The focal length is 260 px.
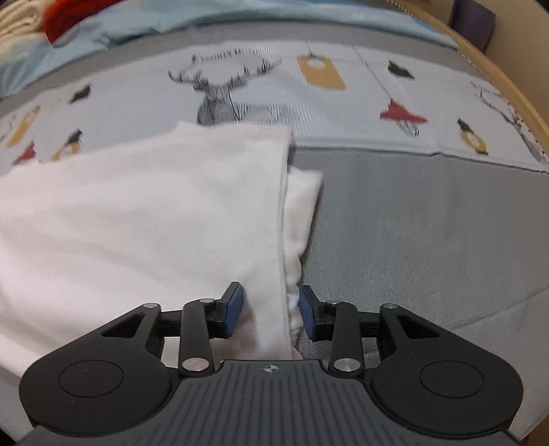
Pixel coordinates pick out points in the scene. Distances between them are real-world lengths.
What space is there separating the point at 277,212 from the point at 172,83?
28.9 centimetres

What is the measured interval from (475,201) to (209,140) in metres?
0.313

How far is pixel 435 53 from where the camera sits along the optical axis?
458 millimetres

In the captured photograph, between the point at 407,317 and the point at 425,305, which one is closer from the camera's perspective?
the point at 407,317

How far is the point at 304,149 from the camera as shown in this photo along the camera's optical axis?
258 mm

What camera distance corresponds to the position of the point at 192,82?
326mm

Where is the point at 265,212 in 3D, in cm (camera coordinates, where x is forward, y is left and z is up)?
(20.7, 0.5, 1.5)

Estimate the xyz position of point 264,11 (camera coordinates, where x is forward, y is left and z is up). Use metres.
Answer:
(0.446, 0.019, 0.522)

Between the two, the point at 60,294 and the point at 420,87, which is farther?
the point at 420,87

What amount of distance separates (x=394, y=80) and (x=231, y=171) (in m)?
0.337

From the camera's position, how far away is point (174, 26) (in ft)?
1.477

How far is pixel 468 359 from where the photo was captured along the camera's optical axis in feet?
0.160

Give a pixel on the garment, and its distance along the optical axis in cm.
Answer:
(154, 213), 21.3 cm

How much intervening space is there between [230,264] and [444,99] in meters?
0.446

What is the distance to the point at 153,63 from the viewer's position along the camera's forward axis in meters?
0.370

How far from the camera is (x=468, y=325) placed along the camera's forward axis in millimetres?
171

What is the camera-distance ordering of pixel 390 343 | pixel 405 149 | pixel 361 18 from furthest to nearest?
pixel 361 18 → pixel 405 149 → pixel 390 343

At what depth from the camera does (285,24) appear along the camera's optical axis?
0.455m

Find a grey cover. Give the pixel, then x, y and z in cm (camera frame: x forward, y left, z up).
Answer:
(428, 223), at (21.9, -15.2, 0.7)
